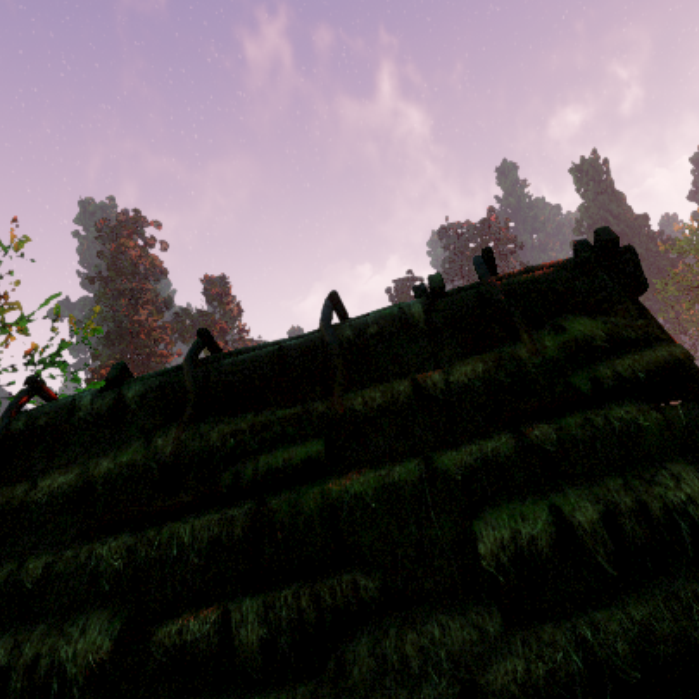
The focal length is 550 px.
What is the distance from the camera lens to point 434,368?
562 centimetres

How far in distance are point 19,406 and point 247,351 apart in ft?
9.54

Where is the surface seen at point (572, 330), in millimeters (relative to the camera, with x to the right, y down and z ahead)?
(2179, -190, 5126)

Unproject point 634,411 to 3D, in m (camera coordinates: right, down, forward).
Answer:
(2.24, 0.48, 4.09)

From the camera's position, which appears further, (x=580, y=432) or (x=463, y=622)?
(x=580, y=432)

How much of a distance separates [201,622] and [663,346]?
4.29 meters

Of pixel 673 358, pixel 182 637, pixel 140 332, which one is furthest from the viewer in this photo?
pixel 140 332

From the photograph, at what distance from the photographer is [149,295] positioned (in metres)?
70.0

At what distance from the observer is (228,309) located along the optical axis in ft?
250

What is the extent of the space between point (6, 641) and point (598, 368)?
509 centimetres

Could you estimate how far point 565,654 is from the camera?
306cm

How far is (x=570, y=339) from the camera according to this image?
5.05 metres

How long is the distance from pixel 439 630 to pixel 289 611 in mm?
1073

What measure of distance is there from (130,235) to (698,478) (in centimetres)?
8456

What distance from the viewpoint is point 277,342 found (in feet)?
22.5

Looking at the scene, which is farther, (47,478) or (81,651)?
(47,478)

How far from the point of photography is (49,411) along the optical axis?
702 centimetres

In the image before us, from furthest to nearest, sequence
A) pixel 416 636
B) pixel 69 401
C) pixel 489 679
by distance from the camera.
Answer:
pixel 69 401 → pixel 416 636 → pixel 489 679

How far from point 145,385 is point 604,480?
5.17m

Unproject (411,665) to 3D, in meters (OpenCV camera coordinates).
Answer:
(0.39, 1.84, 3.29)

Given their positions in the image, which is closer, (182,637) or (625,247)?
(182,637)

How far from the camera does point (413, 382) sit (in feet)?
18.2

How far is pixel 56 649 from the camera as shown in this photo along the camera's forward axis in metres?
4.30
